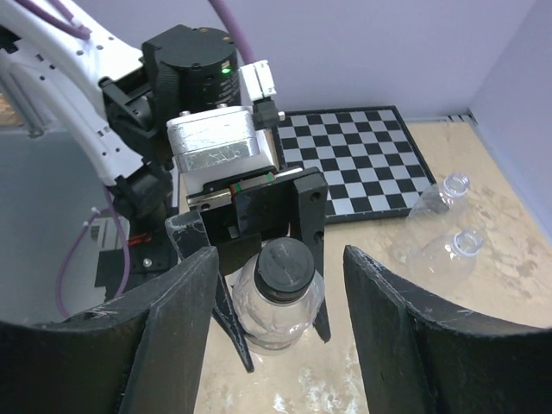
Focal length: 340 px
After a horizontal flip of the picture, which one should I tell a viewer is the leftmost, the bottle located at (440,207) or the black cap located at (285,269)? the bottle
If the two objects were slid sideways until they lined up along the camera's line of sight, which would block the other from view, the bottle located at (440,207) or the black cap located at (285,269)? the black cap
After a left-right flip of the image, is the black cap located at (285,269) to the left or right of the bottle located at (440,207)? right
